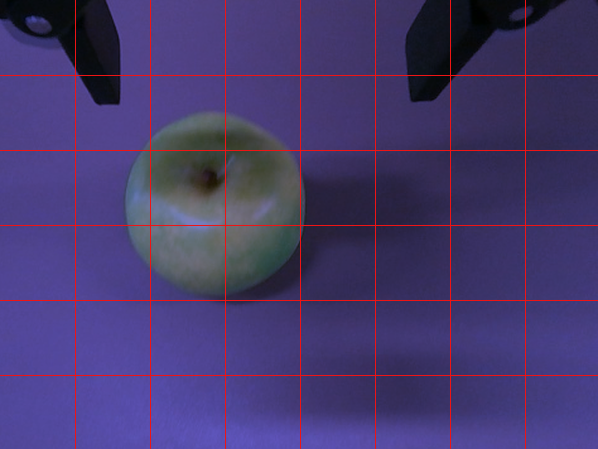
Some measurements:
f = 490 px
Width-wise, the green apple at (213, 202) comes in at 78 mm.
